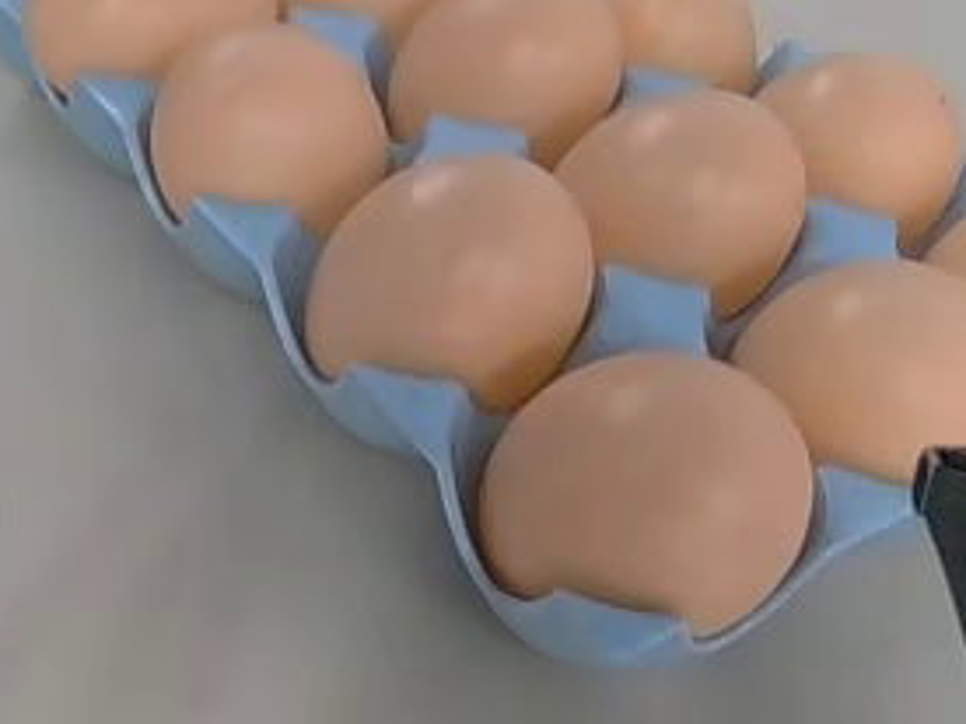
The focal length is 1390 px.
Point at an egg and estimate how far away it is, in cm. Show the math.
Pixel: (649, 484)
Opposite edges: (494, 451), (809, 519)
Size in pixels = √((809 - 494)² + (519 - 451)²) = 322 px
True size ≈ 4.2 cm
Depth = focal length × true size / size in pixels = 1390 × 4.2 / 322 = 18.1 cm
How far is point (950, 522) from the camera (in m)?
0.10
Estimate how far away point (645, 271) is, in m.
0.23
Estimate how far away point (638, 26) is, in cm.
27.6
